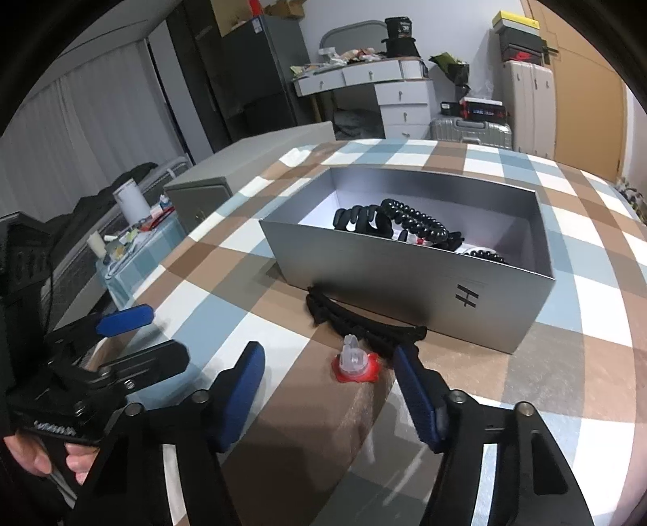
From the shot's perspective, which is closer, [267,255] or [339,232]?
[339,232]

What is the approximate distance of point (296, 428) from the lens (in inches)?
4.80

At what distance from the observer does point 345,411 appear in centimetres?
12.4

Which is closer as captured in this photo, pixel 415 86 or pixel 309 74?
pixel 415 86

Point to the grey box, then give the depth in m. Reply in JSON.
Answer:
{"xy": [408, 278], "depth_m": 0.127}

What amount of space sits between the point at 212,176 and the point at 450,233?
44.6 cm

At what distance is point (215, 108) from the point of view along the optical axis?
1.895 metres

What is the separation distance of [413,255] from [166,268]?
318mm

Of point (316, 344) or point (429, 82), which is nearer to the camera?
point (316, 344)

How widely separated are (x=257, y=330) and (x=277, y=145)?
42.9 cm

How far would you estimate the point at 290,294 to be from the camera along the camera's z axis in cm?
20.0

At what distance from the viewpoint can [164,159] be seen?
2.360 metres

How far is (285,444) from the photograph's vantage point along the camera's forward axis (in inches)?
4.56

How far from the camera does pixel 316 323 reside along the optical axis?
171 mm

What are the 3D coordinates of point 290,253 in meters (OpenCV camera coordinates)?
(-0.028, -0.020, 0.173)

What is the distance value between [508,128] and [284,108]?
1.583 meters

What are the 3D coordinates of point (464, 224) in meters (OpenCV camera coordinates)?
(0.109, -0.046, 0.180)

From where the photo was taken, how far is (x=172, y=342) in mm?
106
